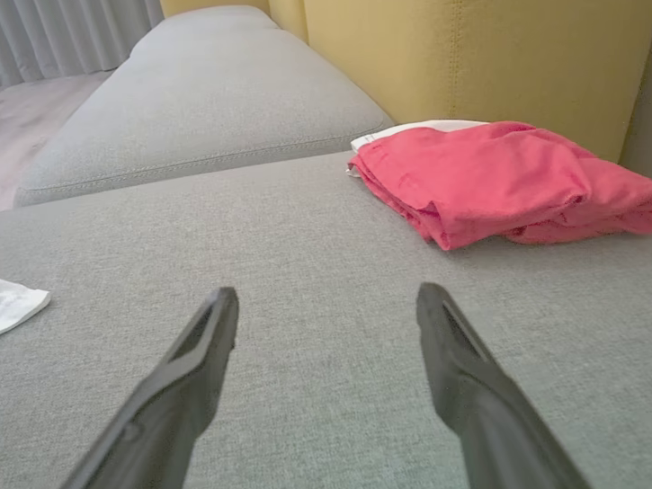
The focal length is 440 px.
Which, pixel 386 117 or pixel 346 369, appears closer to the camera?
pixel 346 369

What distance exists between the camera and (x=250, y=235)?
11.97 inches

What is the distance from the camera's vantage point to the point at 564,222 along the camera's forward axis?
263 millimetres

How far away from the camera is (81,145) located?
62.4 centimetres

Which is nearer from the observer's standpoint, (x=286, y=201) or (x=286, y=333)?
(x=286, y=333)

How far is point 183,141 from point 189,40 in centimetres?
87.7

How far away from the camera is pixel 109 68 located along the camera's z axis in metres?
3.348

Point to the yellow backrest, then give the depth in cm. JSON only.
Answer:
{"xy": [464, 13], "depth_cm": 53.6}

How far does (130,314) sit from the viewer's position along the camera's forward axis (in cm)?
24.4

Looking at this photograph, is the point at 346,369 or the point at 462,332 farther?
the point at 346,369

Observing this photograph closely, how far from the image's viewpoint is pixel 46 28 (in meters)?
3.115

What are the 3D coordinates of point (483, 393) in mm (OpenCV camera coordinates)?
(27, 26, 75)

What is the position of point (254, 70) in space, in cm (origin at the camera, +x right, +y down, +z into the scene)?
(-14.0, -33.8, 87.2)

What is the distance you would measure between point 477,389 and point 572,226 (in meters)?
0.229

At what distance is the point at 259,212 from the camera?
0.335 metres

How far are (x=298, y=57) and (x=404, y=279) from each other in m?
0.844

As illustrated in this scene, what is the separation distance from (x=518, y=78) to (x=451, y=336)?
58.3 centimetres

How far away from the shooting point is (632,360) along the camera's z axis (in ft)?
0.654
